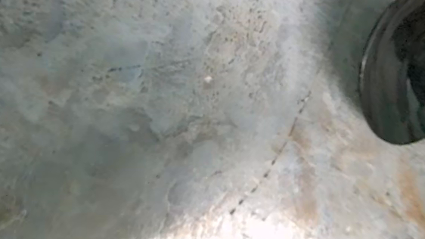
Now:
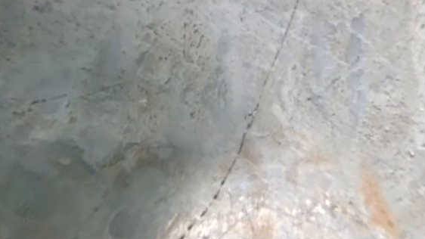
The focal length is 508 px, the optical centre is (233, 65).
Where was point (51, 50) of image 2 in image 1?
[131, 22]
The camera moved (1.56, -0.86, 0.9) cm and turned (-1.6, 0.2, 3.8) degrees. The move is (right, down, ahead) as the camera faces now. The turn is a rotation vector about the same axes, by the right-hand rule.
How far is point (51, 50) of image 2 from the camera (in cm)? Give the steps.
Same point in image 1: (131, 22)
Lens distortion: small
Corrected for the turn = (131, 22) rotated by (1.6, -0.2, -3.8) degrees = (126, 15)
Parallax in x = 126 - 51 = 75 px
Pixels from centre = 126 - 233 = -107 px
Depth = (focal length × move right - pixels from centre × move ahead) / parallax = (508 × 1.56 - (-107) × 0.9) / 75 = (792.48 - (-96.3)) / 75 = 888.78 / 75 = 11.9 cm
